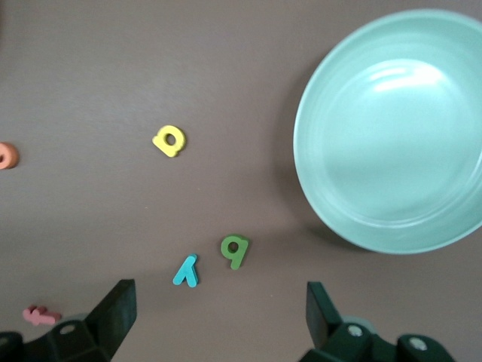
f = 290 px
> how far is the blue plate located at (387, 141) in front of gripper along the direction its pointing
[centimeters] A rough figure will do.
Around 11 centimetres
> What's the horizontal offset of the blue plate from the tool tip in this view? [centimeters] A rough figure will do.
Right: 14 centimetres
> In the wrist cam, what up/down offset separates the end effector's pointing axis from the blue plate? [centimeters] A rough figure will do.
Up: 8 centimetres
